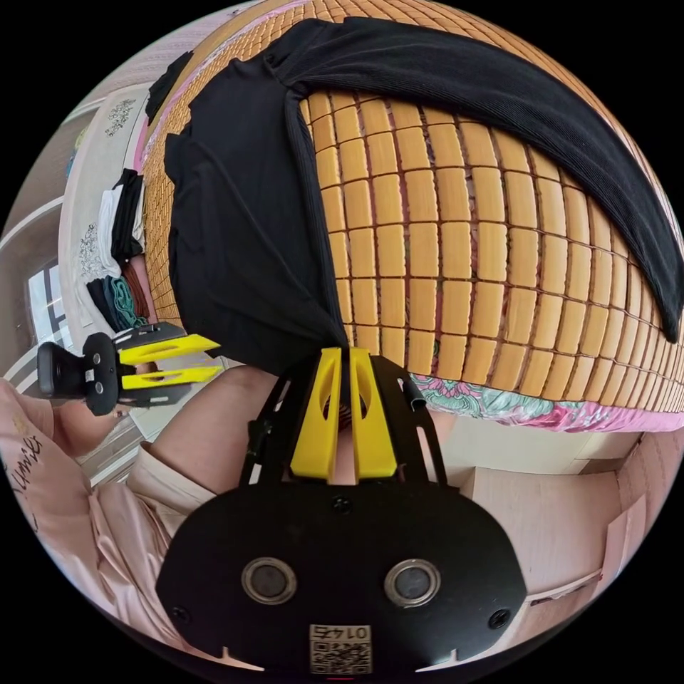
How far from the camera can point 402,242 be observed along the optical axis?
0.123m

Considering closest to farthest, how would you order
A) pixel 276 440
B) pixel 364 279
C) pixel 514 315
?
pixel 276 440 → pixel 514 315 → pixel 364 279

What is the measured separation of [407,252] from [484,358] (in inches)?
3.66

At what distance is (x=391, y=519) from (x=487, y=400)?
14.5 cm

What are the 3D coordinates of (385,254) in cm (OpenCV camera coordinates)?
(2.9, -6.8, 13.2)

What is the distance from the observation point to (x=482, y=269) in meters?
0.103

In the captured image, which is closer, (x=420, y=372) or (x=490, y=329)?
(x=490, y=329)

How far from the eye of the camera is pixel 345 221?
136 mm

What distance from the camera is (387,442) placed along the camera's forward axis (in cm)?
6.6

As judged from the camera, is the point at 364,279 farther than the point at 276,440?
Yes

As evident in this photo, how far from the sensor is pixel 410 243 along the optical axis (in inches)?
4.72

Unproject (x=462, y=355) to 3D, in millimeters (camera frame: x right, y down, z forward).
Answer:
(87, 4, 131)

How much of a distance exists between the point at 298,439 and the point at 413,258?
0.416ft

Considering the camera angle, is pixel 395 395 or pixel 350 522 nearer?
pixel 350 522

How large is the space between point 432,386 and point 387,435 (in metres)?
0.108

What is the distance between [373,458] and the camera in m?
0.061

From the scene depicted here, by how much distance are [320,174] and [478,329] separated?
170 mm

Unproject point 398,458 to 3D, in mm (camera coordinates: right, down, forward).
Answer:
(19, 37, 61)

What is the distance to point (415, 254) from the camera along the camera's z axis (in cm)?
12.2

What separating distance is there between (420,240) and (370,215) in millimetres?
41

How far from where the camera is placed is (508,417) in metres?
0.142

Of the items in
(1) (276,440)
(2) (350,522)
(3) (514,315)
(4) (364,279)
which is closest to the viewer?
(2) (350,522)

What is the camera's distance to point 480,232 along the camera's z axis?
94mm
